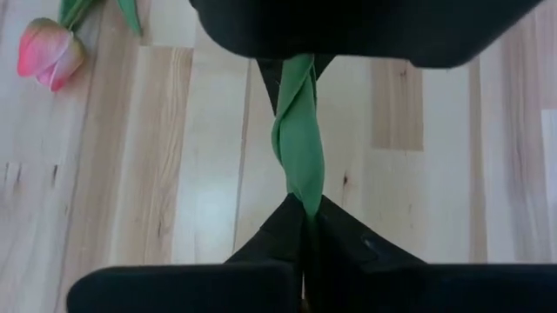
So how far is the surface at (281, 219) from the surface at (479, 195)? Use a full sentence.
A string stretched from the surface at (281, 219) to the surface at (479, 195) would measure 18.6 centimeters.
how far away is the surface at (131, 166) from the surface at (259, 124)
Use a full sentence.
A string stretched from the surface at (259, 124) to the surface at (131, 166) would measure 10.0 centimeters.
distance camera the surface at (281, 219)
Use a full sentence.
Measured from the camera, the surface at (281, 219) is 8.2 centimeters away.
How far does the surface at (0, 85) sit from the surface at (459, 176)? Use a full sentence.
Between the surface at (459, 176) and the surface at (0, 85), the distance is 35.6 centimeters.
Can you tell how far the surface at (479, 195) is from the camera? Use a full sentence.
Seen from the camera, the surface at (479, 195) lies at a depth of 20.1 centimeters.
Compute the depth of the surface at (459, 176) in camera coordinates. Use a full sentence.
Looking through the camera, the surface at (459, 176) is about 20.3 centimeters away.
